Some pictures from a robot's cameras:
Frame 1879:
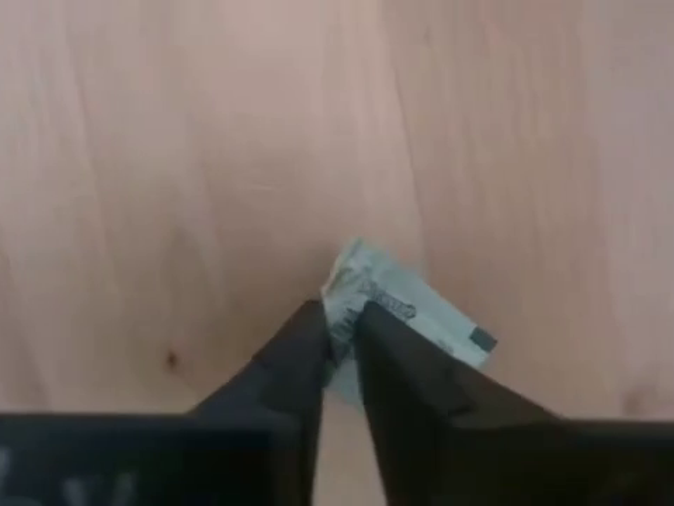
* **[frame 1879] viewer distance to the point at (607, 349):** 11.6 cm
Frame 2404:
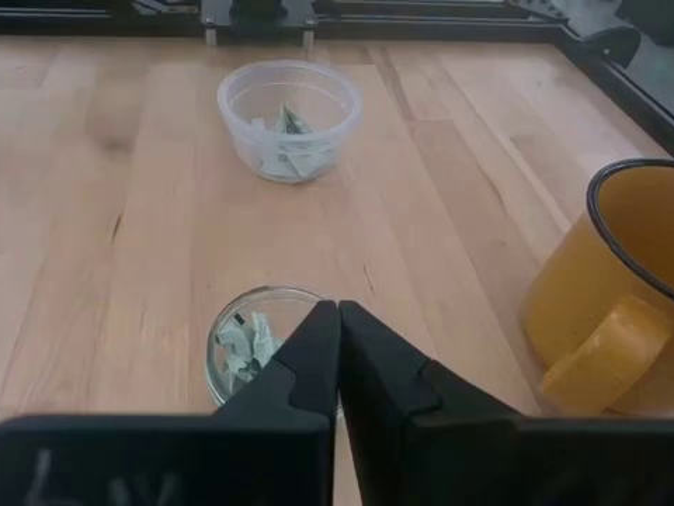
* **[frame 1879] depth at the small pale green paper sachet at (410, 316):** 10.0 cm
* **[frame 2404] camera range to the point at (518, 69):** 51.6 cm
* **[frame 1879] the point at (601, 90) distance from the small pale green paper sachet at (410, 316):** 6.8 cm
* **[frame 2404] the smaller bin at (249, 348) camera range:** 19.9 cm
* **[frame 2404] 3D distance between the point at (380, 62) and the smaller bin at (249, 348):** 38.7 cm
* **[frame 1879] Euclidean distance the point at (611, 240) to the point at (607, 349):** 2.6 cm
